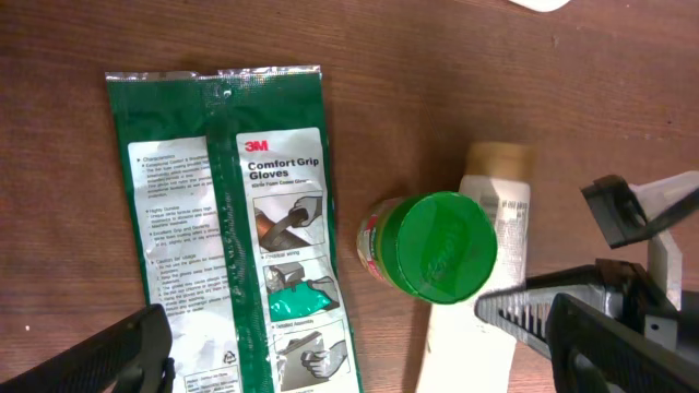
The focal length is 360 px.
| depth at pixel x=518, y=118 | 0.325 meters. |
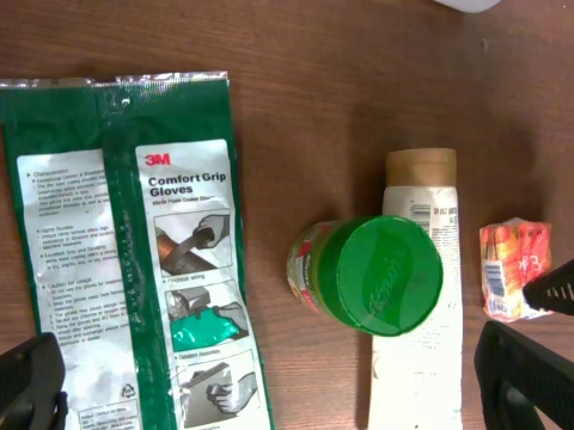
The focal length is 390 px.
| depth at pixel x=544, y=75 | 0.376 meters. |
